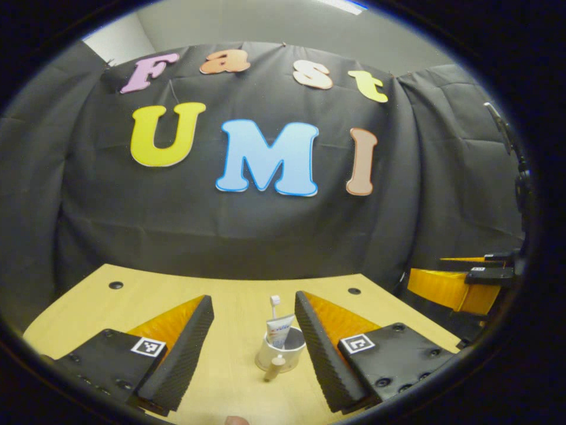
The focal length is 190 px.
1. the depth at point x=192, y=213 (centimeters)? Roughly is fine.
59 centimeters
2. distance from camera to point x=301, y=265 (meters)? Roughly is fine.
0.72 meters
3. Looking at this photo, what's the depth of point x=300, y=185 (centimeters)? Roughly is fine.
66 centimeters
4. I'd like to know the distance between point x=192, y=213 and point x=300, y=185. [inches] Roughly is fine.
15 inches
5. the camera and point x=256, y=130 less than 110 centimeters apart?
Yes
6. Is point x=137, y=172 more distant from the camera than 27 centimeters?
Yes
